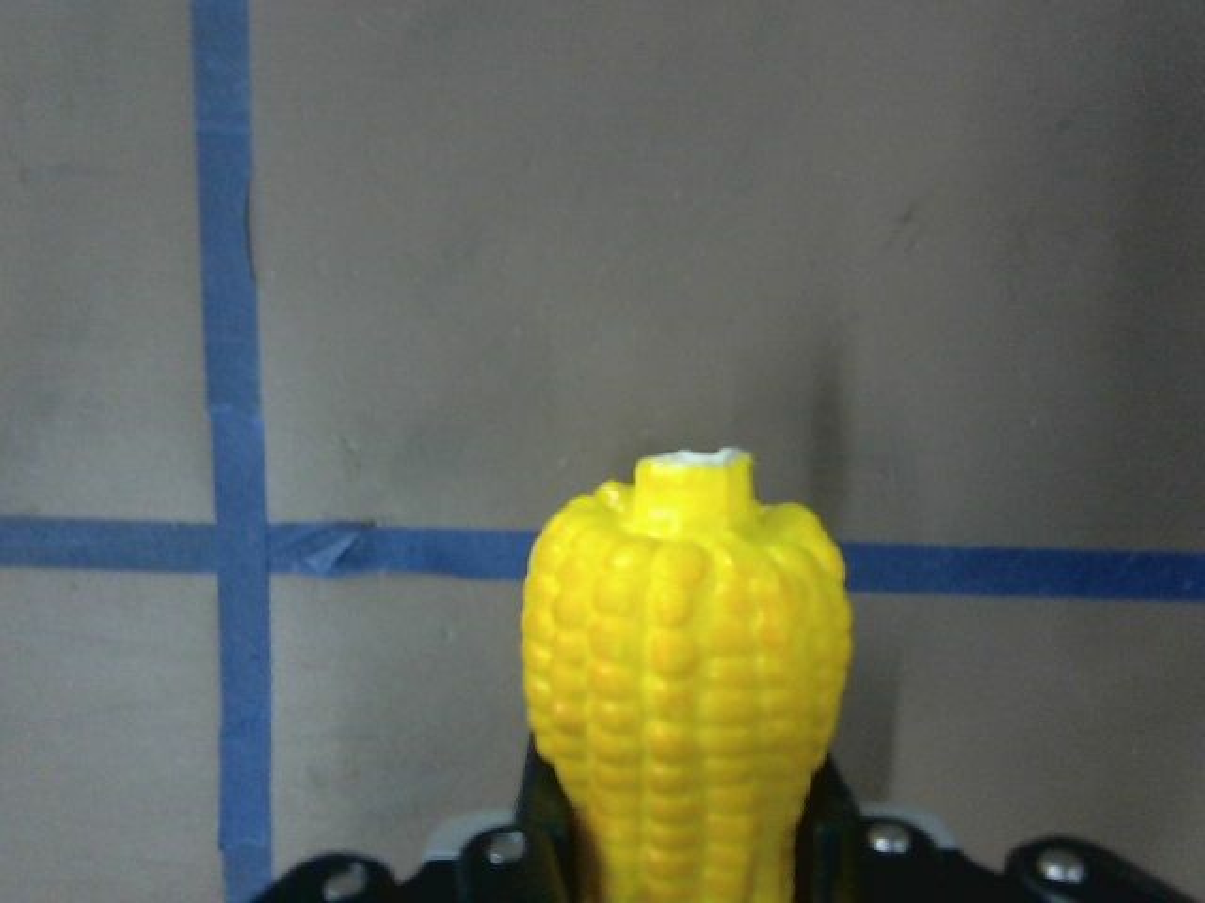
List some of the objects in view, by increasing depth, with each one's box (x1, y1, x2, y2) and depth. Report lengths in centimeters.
1. blue tape: [0, 517, 215, 574], 16.8 cm
2. blue tape: [271, 523, 535, 579], 16.8 cm
3. blue tape: [842, 542, 1205, 602], 17.1 cm
4. blue tape: [192, 0, 271, 903], 17.2 cm

